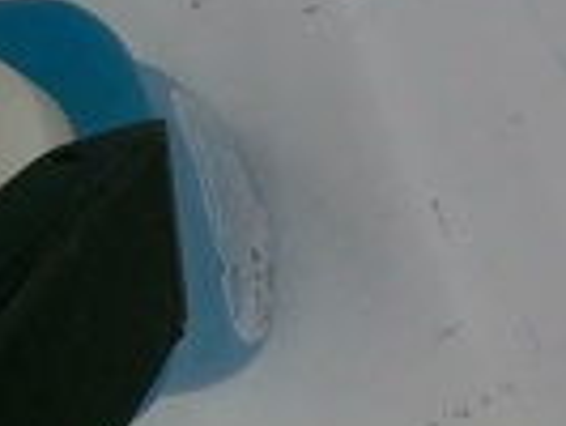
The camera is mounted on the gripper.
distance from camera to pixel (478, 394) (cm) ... 32
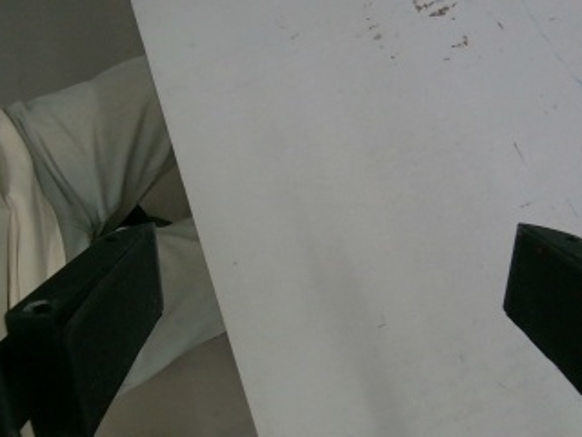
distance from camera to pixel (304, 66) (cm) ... 32
